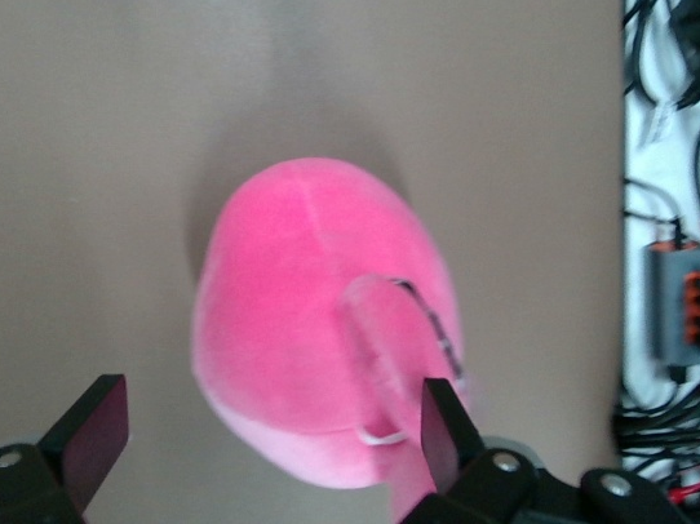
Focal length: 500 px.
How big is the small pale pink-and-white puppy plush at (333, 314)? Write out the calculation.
Physical span ≈ 14.7 cm
Edge pixels: (296, 476), (366, 172)
Span in pixels = √((366 - 296)² + (476 - 172)²) = 312 px
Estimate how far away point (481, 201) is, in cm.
35.4
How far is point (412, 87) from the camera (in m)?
0.333
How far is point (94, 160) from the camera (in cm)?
31.8
